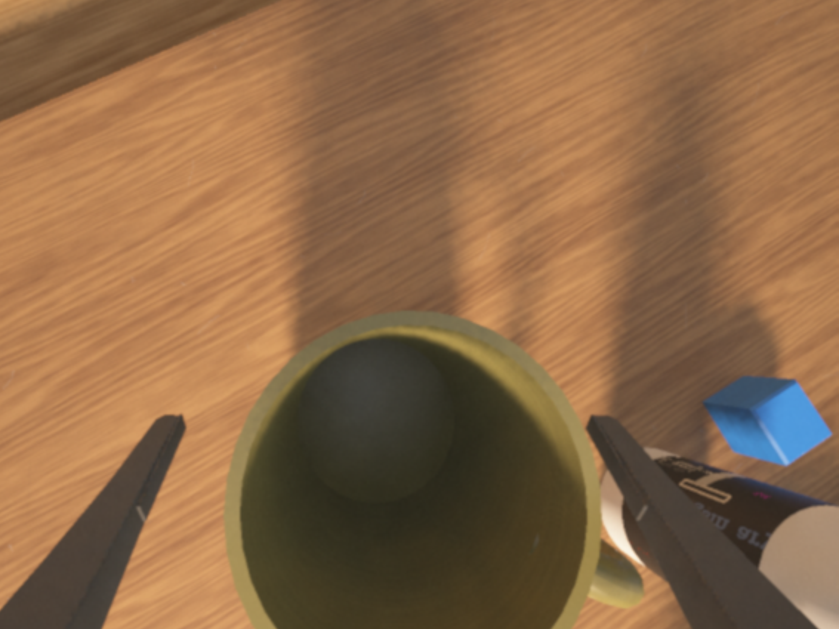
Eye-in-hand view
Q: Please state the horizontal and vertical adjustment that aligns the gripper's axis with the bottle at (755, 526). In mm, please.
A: Right 109 mm, down 45 mm.
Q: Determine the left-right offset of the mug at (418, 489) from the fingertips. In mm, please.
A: Right 17 mm.
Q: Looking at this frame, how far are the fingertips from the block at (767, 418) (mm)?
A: 175 mm.
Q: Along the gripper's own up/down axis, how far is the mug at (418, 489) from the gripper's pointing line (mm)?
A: Down 89 mm.
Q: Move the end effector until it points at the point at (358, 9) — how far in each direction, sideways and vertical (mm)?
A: Left 7 mm, up 88 mm.
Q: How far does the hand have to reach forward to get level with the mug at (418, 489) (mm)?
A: 39 mm.
